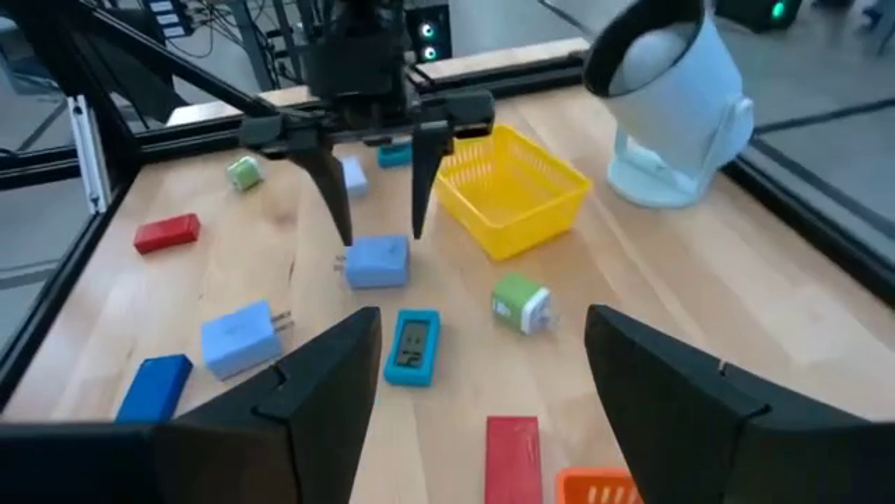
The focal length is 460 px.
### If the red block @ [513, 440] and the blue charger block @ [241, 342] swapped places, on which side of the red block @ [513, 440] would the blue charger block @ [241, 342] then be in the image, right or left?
right

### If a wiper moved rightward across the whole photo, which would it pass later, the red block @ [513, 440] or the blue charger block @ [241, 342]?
the red block

